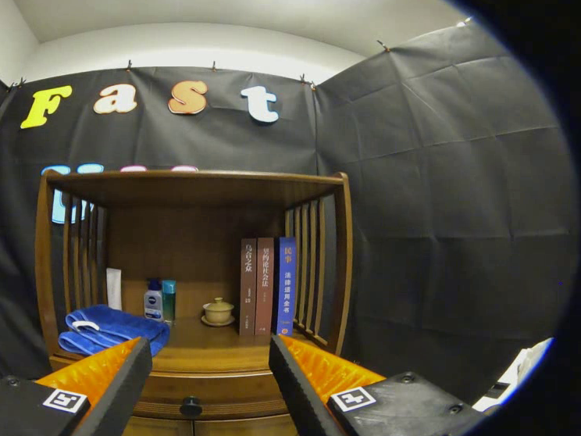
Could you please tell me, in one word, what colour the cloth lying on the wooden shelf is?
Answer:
Blue
How far into the scene is the spot at column 208, row 393, counting from the camera? Give it in inches. Answer in a sentence.
Answer:
The depth at the spot at column 208, row 393 is 12.9 inches.
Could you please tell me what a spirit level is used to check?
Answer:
Whether a surface is level or plumb
From the camera, how far is point column 397, row 141? Give it in inches. Answer in a sentence.
Answer:
The camera's distance to point column 397, row 141 comes out to 39.3 inches.
Which sits in front relative to the camera, point column 63, row 337 or point column 148, row 120? Answer in a sentence.
Answer:
Between point column 63, row 337 and point column 148, row 120, the one more in the foreground is point column 63, row 337.
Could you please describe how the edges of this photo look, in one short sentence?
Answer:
The view is curved like a wide-angle lens, with a dark rounded border on the right side.
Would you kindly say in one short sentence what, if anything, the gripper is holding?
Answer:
The gripper is open and isn't holding anything.
What's the camera-distance offset of point column 297, row 128 beyond point column 240, row 400? Give it in inches. Answer in a sentence.
Answer:
From the viewpoint, point column 297, row 128 is farther than point column 240, row 400 by approximately 38.5 inches.
